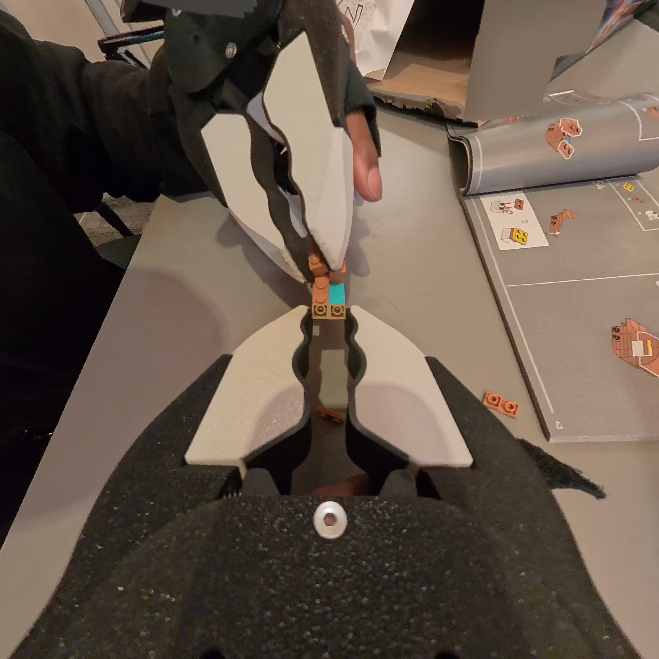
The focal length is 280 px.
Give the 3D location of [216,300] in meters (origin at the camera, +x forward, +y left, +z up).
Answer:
(0.218, 0.089, 0.023)

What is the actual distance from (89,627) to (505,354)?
18.9cm

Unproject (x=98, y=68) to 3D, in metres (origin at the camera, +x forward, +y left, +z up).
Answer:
(0.257, 0.214, 0.242)

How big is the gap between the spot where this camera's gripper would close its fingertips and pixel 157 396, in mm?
133

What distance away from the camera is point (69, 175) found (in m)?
0.27

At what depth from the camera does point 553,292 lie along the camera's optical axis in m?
0.17

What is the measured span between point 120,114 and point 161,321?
207 mm

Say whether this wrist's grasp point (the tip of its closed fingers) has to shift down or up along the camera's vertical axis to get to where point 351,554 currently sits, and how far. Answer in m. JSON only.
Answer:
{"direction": "down", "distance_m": 0.047}

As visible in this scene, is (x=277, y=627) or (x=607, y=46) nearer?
(x=277, y=627)

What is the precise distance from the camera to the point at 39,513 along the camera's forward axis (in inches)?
6.24

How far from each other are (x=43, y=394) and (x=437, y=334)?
0.874ft

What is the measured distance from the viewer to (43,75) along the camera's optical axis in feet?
0.77

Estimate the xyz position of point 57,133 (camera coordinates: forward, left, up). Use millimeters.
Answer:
(249, 245, 177)

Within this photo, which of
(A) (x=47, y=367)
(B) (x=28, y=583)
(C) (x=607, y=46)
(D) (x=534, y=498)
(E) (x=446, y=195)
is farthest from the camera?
(C) (x=607, y=46)

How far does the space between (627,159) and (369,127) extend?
0.637 ft

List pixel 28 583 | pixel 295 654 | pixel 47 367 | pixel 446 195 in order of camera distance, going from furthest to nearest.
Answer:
1. pixel 446 195
2. pixel 47 367
3. pixel 28 583
4. pixel 295 654

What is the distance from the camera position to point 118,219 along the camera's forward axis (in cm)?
82.0

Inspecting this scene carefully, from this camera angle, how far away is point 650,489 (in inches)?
4.91

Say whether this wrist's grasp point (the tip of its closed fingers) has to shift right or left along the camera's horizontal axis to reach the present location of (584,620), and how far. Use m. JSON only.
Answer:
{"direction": "right", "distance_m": 0.039}

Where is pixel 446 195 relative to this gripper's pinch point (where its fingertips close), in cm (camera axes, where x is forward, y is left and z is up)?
(9.3, -10.0, 10.5)

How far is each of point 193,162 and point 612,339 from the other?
24.9 centimetres

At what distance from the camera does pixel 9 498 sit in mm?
163

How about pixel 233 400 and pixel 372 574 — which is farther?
pixel 233 400

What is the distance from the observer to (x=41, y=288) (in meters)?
0.20

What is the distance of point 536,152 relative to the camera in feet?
0.64

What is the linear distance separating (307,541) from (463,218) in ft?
0.79

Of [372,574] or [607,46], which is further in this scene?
[607,46]
